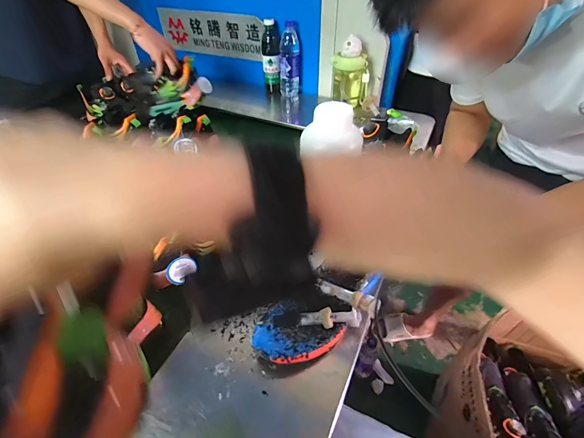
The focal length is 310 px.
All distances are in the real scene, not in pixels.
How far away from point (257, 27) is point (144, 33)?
1.335ft

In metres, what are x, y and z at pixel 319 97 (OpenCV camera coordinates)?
(0.099, -0.431, 1.084)

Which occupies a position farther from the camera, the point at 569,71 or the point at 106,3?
the point at 106,3

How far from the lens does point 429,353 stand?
975mm

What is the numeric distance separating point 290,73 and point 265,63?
0.314ft

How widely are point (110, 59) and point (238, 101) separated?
462 mm

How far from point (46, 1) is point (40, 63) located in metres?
0.18

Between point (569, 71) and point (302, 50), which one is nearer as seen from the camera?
point (569, 71)

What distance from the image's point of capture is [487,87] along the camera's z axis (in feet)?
1.87

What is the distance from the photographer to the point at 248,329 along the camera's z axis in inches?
17.97

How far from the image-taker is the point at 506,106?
559 mm

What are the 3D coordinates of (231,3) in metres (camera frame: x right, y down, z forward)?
(-0.201, -0.712, 1.015)

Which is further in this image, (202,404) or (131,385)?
(202,404)

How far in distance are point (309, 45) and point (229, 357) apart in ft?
3.12

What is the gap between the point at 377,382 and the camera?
1055mm

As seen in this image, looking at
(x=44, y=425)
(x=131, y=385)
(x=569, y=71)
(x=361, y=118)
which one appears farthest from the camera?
(x=361, y=118)

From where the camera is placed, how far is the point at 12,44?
0.92 metres

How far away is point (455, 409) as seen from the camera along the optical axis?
2.183ft

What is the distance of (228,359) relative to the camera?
0.42 meters

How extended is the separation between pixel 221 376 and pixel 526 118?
0.64m

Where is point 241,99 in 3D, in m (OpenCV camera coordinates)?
(-0.208, -0.491, 1.264)

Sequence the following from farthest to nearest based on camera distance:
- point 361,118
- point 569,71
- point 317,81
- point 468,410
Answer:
point 317,81 > point 361,118 > point 468,410 > point 569,71

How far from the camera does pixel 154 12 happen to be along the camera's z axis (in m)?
1.17
